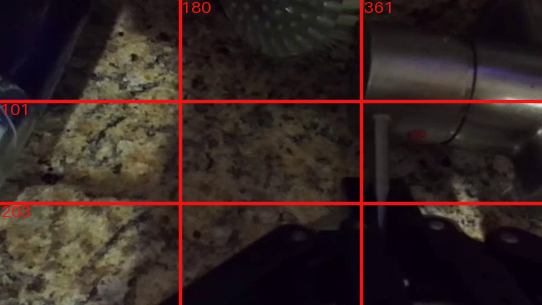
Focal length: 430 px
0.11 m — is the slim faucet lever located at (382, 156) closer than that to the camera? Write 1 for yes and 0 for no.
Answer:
0
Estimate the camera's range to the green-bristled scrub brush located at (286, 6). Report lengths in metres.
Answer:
approximately 0.18 m
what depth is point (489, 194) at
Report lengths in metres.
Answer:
approximately 0.21 m
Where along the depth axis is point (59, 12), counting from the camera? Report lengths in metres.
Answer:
approximately 0.17 m
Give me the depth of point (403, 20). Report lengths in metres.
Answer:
approximately 0.23 m
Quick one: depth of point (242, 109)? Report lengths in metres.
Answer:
approximately 0.22 m
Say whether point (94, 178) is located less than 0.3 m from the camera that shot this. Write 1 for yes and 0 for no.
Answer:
1
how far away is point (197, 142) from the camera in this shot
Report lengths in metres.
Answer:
approximately 0.21 m
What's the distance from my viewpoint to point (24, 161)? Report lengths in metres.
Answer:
approximately 0.20 m
